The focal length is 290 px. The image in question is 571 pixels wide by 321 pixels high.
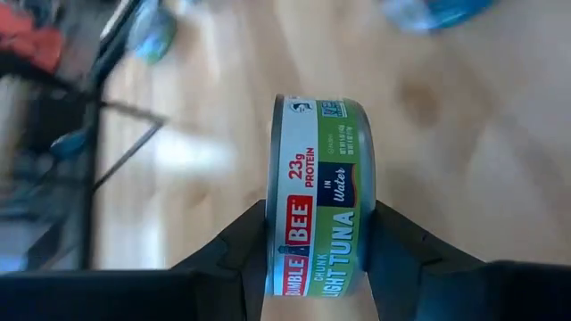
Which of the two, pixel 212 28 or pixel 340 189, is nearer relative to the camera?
pixel 340 189

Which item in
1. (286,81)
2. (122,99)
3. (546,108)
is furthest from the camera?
(122,99)

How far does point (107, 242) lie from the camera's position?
42.9 cm

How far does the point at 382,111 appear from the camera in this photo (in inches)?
7.44

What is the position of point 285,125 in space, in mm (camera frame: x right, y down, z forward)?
(-1, -12, 91)

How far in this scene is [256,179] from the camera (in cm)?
25.1

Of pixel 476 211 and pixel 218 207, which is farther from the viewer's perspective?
pixel 218 207

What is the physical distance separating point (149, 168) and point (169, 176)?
0.06 meters

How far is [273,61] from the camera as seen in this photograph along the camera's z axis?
27.2cm

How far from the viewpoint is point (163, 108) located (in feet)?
1.33

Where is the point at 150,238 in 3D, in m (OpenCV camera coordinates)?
(-0.167, 0.092, 0.349)

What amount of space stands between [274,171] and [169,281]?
5.4 centimetres

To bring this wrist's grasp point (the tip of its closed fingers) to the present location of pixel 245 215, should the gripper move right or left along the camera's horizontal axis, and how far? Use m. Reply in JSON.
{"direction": "left", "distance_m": 0.023}

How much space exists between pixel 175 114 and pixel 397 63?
0.29 metres

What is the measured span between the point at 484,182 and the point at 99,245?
511 millimetres

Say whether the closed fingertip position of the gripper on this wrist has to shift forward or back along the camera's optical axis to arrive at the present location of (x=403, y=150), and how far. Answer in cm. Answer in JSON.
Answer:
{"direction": "forward", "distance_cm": 6.4}

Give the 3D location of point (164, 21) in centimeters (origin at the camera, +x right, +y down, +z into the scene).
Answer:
(-17.4, -20.0, 40.5)

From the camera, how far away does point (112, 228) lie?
1.400ft

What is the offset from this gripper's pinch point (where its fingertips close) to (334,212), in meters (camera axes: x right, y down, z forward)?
(0.003, -0.005, -0.025)

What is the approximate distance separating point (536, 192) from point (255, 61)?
0.25 meters

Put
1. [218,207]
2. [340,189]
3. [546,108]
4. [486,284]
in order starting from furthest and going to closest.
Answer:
[218,207], [546,108], [340,189], [486,284]

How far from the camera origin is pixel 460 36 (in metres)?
0.17

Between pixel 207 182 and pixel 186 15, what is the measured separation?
279 millimetres

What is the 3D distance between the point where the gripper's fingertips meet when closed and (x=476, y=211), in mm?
91

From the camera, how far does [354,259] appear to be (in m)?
0.09

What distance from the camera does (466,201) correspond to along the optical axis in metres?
0.15

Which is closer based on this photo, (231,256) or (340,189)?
(231,256)
